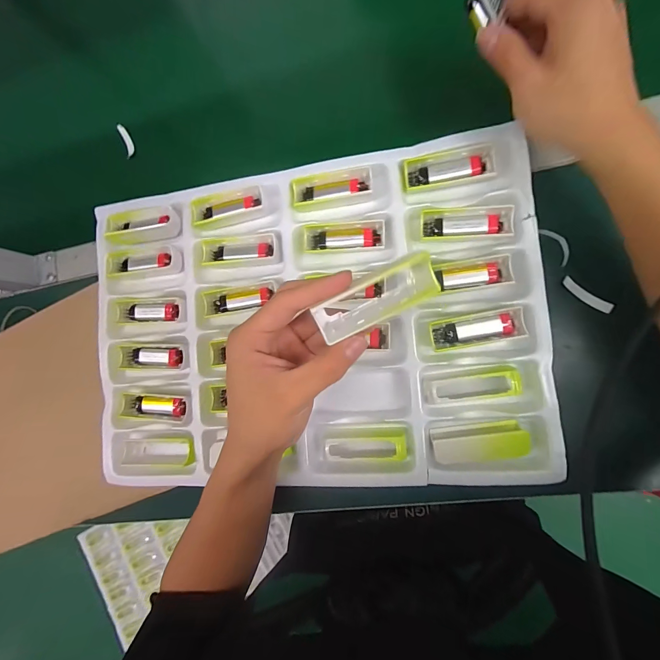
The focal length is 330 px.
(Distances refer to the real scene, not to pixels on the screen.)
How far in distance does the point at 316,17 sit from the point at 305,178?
1.048 meters

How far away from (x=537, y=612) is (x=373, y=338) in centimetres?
22.4

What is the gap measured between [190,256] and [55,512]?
39.6 cm

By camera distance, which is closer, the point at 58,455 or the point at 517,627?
the point at 517,627

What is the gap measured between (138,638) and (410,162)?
46.9 cm

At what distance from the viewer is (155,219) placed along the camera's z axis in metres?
0.373

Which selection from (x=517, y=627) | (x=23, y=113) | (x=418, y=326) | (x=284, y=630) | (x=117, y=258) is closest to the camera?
(x=517, y=627)

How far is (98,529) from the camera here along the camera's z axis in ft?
2.830

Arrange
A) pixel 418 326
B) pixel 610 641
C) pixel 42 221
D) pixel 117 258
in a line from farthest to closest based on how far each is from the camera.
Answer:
pixel 42 221 > pixel 117 258 > pixel 418 326 > pixel 610 641

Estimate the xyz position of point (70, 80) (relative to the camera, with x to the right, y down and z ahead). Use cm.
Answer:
(-63.4, -61.0, 80.7)

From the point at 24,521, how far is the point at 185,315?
1.213 ft

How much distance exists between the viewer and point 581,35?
0.669 feet

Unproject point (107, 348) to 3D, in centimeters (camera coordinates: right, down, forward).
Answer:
(-25.3, 2.1, 37.5)

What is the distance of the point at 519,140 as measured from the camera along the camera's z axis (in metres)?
0.289

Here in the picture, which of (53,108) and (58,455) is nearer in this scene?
(58,455)

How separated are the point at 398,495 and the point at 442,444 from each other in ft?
0.260

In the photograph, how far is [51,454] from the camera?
460 millimetres

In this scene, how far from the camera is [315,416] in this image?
13.40 inches

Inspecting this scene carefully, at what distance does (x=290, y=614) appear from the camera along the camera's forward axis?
0.815 feet

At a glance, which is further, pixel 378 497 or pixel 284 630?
pixel 378 497

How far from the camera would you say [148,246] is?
381mm

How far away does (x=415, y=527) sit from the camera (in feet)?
1.063

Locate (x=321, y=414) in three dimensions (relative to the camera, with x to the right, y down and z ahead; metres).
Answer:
(-0.009, 0.088, 0.342)
